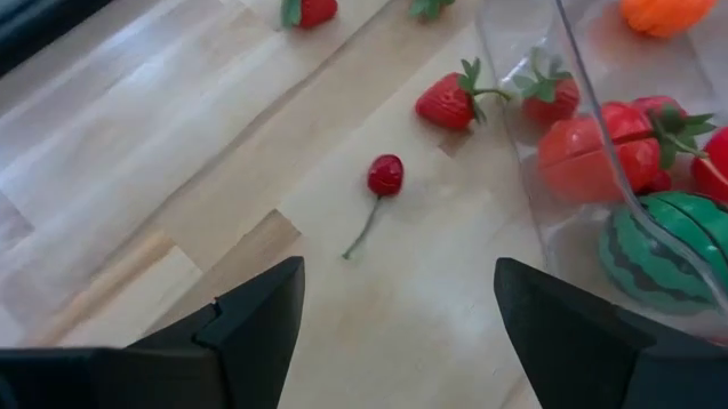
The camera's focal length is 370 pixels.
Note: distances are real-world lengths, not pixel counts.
Operator: Distance from pixel (236,249) to pixel (519,62)? Round it.
Robot: That's roughly 0.22 metres.
Operator: Distance from pixel (613,215) to pixel (326,73)? Round it.
Robot: That's roughly 0.19 metres.
Operator: Distance from pixel (217,65) to pixel (376,30)? Round it.
Robot: That's roughly 0.11 metres.
Operator: Quick one: depth of pixel (326,73)? Round it.
Robot: Maybe 0.24 metres.
Operator: Work out how far pixel (236,249) is from the camera's viewpoint. Round it.
Robot: Roughly 0.21 metres.
Operator: Estimate the distance between the camera and pixel (199,241). Round it.
Robot: 0.21 metres, roughly.
Operator: From this vantage point, how far off is pixel (613,215)? Round it.
Robot: The camera is 0.19 metres from pixel (613,215).
Operator: I'd like the distance from the camera to pixel (376,30). Round it.
Robot: The depth is 0.25 metres.
